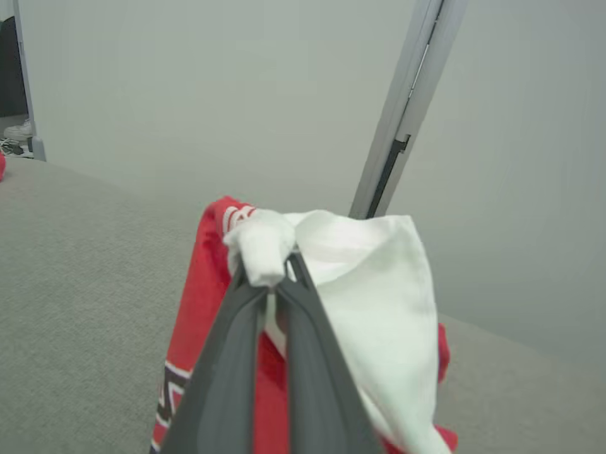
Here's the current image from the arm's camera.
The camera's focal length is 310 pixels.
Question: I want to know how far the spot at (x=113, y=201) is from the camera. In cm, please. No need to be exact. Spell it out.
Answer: forty-two centimetres

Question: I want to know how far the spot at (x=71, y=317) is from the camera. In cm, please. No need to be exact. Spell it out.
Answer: twenty-three centimetres

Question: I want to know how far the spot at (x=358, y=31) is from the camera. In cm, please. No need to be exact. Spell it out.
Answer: fifty-two centimetres

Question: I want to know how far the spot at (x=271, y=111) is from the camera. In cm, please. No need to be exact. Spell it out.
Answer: sixty-two centimetres

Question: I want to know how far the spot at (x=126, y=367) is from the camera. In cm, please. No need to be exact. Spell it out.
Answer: twenty-one centimetres

